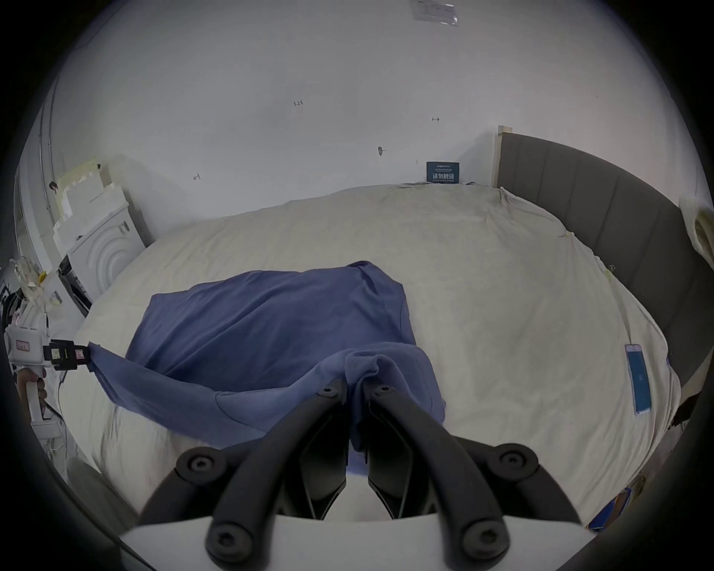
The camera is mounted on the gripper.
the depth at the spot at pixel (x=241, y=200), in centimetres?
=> 95.2 centimetres, roughly.
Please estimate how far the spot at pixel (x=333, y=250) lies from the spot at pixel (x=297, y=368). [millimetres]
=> Close to 308 millimetres.
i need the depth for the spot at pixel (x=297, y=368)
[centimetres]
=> I'd say 26.8 centimetres.
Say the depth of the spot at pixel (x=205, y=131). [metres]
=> I'd say 0.683 metres.
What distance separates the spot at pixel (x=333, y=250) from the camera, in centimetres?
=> The spot at pixel (x=333, y=250) sits about 50.2 centimetres away.
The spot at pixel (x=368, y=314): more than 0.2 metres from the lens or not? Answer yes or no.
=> Yes
